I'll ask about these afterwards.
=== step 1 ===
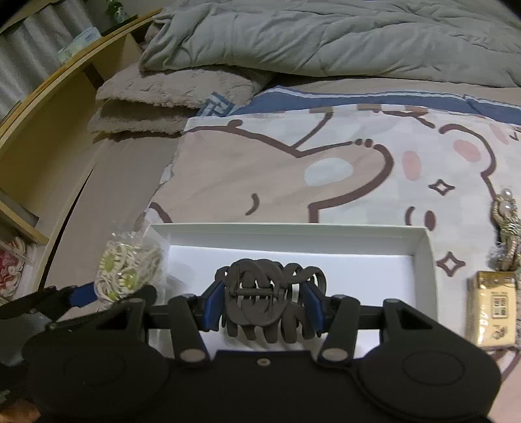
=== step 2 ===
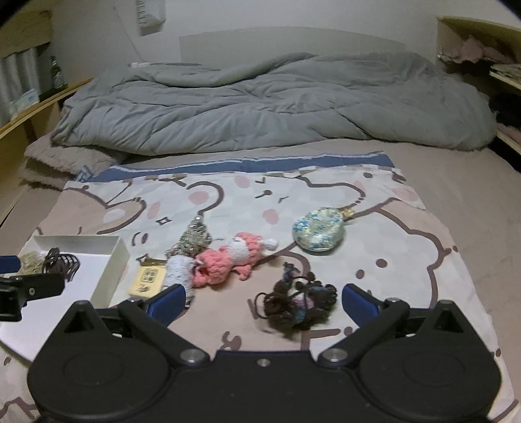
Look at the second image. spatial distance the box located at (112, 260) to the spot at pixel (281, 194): 13.9in
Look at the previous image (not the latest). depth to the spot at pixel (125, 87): 17.2in
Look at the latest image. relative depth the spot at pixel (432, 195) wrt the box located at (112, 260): 5.8in
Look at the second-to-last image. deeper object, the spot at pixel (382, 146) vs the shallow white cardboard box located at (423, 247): the spot at pixel (382, 146)
